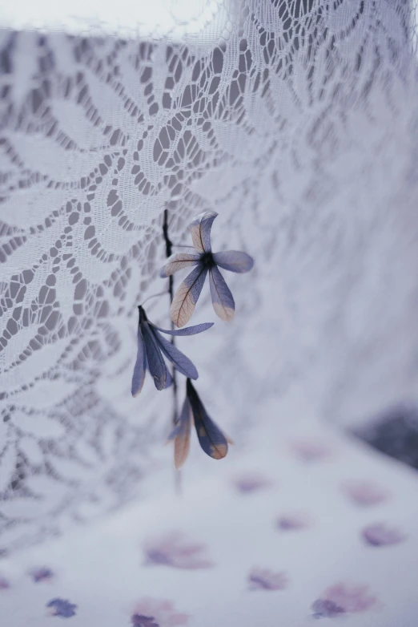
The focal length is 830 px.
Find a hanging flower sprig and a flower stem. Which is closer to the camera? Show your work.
Hanging flower sprig: at (202, 271), depth ≈ 27.8 cm
Flower stem: at (172, 339), depth ≈ 31.7 cm
Comparison: 27.8 < 31.7
Closer: hanging flower sprig
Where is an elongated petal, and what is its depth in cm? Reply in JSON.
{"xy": [206, 427], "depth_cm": 29.6}
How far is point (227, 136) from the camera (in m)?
0.304
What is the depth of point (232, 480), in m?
0.375
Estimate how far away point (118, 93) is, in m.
0.281
